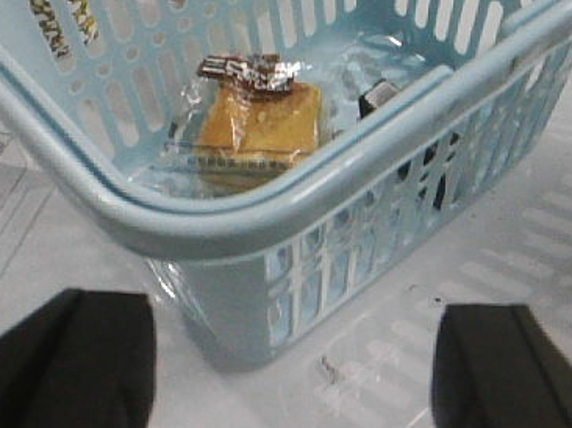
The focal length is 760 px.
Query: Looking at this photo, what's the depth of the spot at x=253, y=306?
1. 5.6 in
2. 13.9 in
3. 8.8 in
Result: 2
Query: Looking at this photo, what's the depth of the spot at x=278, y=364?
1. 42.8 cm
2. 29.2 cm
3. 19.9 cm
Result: 1
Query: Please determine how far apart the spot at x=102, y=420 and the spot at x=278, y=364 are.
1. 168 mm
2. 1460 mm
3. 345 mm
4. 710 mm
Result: 3
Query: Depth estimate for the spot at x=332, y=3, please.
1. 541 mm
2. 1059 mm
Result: 1
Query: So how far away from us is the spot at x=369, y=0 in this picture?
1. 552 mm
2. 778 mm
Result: 1
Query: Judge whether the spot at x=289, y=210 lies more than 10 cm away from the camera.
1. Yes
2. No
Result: 1
